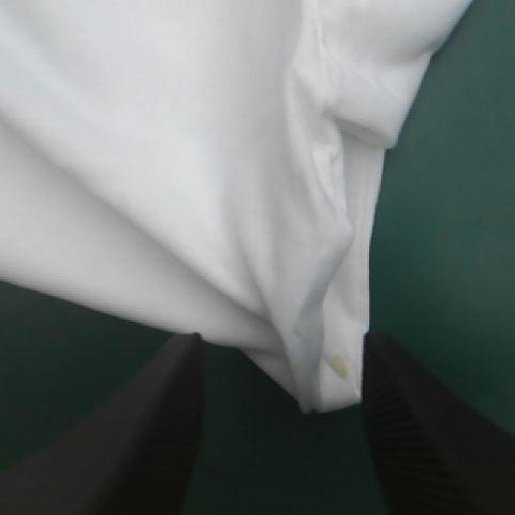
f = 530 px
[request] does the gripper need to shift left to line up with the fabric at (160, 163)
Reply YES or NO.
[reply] YES
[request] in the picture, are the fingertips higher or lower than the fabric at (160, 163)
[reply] lower
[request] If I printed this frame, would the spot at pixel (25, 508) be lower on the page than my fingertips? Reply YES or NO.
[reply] YES
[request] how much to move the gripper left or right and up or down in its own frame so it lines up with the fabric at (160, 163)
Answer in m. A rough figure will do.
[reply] 0.04m left, then 0.04m up
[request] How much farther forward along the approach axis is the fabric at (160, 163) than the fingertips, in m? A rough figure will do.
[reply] 0.05m
